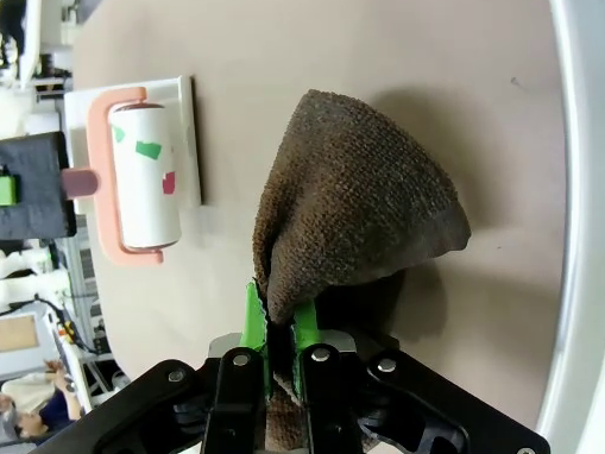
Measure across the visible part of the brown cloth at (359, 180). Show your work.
True size ≈ 5.7 cm
Edges: (256, 224), (426, 153)
Apparent size = √((426 - 256)² + (224 - 153)²) = 184 px
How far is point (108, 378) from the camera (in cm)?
210.6
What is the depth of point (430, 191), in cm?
12.2
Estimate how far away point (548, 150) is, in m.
0.13
